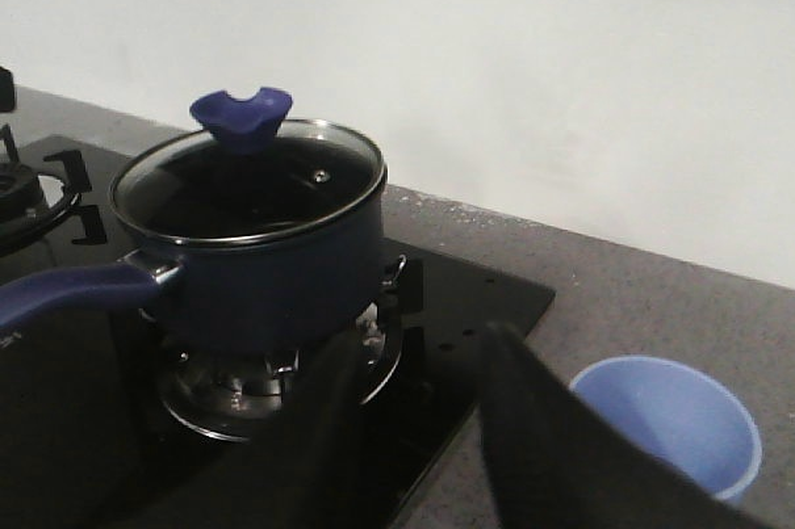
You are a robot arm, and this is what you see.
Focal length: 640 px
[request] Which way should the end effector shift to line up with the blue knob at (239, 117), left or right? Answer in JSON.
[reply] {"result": "left"}
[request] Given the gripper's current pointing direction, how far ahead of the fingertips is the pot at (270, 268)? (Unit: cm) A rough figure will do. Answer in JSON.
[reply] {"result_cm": 22}
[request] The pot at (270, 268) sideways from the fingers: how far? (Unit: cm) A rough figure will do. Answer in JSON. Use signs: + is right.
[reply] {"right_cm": -8}
